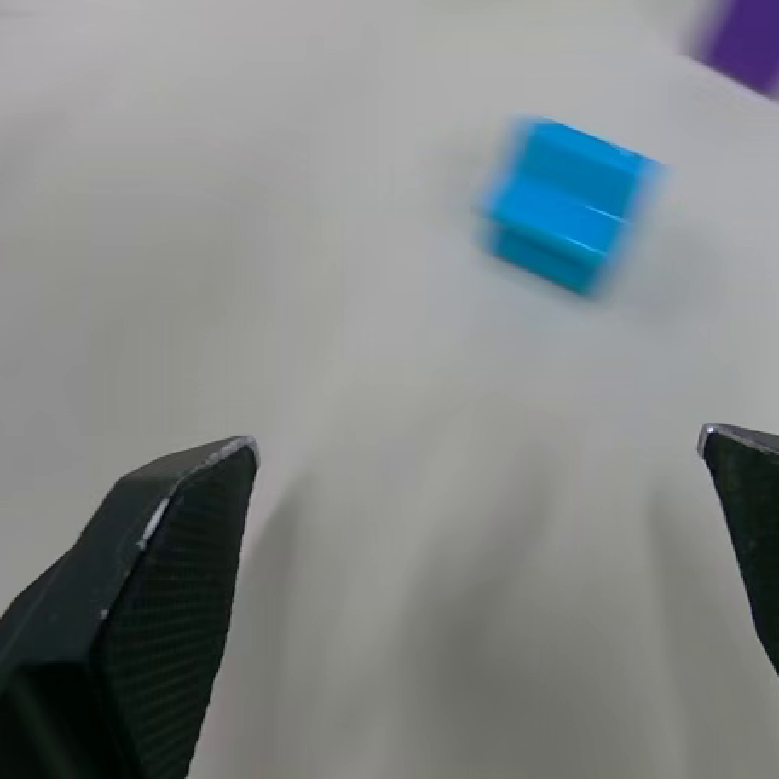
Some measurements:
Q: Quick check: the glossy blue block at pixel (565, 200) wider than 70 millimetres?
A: No
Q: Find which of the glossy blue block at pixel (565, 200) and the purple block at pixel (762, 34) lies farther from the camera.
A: The purple block, by depth.
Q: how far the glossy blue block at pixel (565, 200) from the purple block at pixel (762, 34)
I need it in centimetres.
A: About 9.6 centimetres.
